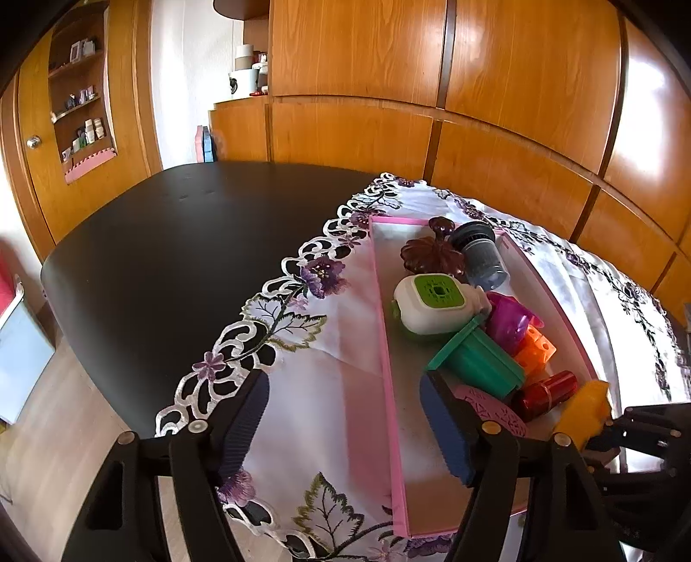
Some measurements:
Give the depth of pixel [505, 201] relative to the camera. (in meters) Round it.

0.45 meters.

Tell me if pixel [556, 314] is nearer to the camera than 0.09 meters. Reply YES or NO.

NO.

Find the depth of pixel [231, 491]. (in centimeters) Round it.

12 centimeters.

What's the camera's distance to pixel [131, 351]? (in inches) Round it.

7 inches.

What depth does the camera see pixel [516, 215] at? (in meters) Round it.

0.46 meters.

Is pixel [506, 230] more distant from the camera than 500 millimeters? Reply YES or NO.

NO.

